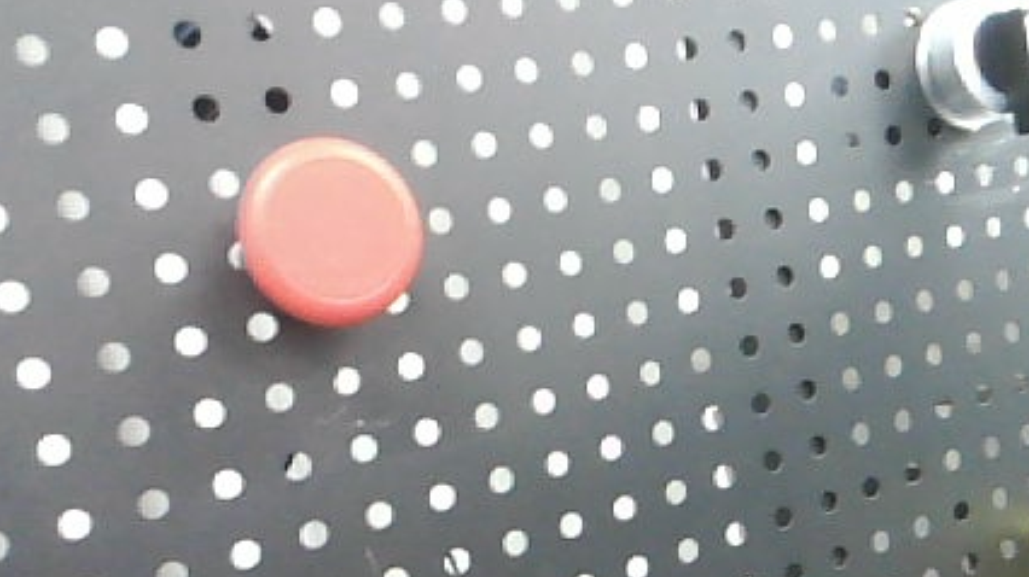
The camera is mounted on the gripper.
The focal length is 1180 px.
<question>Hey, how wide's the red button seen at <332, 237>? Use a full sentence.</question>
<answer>The true width of the red button seen at <332, 237> is 40 mm.</answer>
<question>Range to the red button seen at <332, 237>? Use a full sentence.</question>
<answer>In this image, the depth of the red button seen at <332, 237> is roughly 251 mm.</answer>
